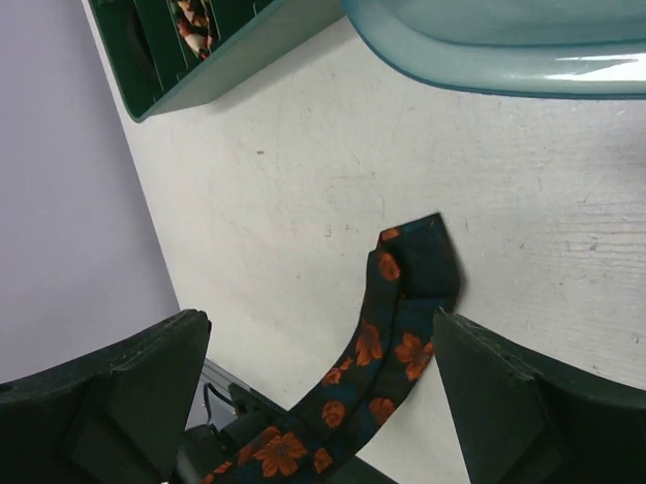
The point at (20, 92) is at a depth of 0.612 m.
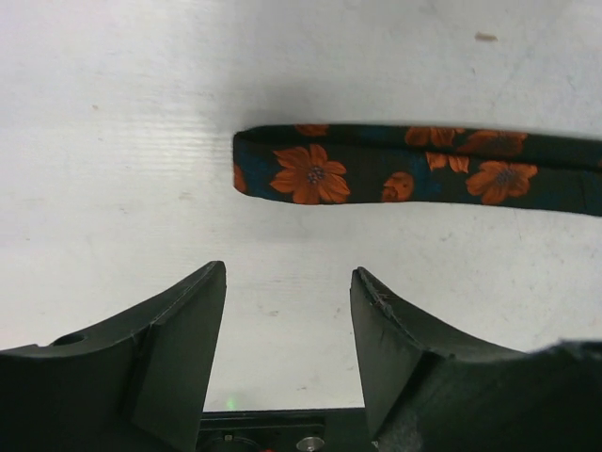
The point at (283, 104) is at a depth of 0.208 m.
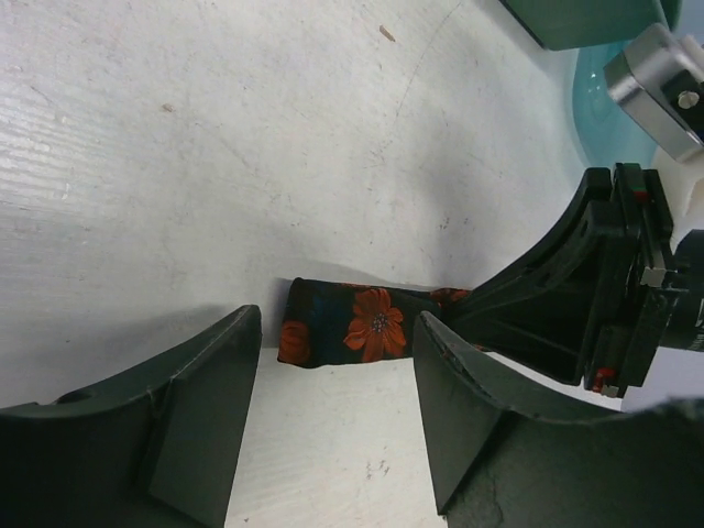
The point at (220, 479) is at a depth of 0.107 m.
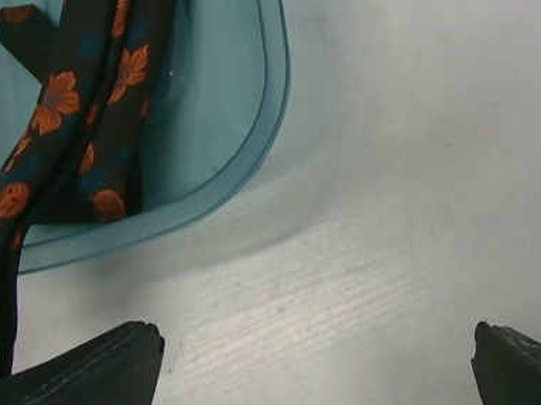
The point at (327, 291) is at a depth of 0.302 m.
